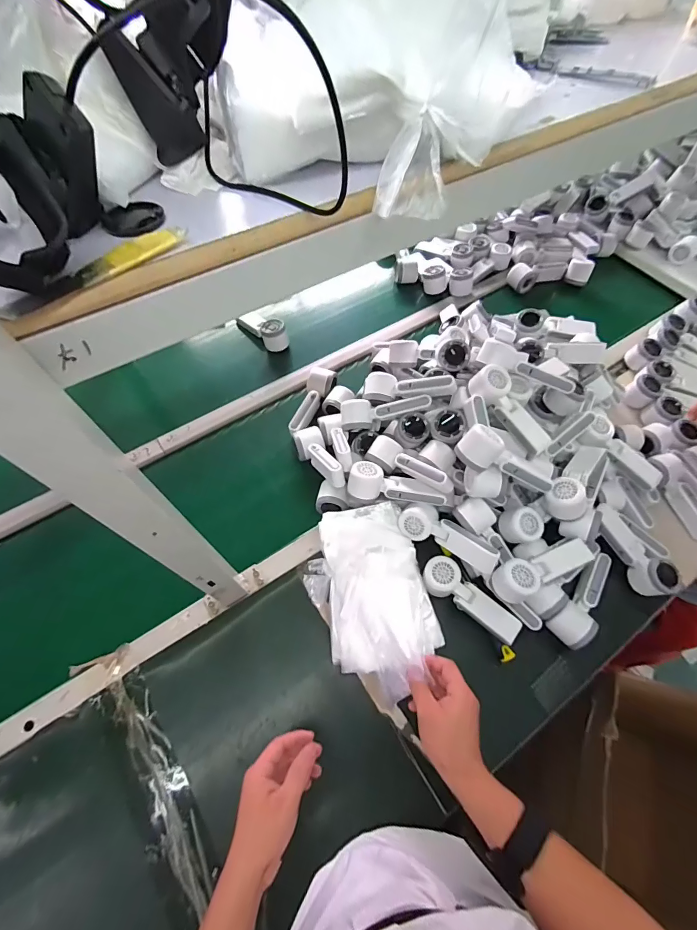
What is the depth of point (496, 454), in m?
0.60
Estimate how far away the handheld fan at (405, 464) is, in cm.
67.9
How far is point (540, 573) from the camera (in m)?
0.60
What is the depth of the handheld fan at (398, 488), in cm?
68.7
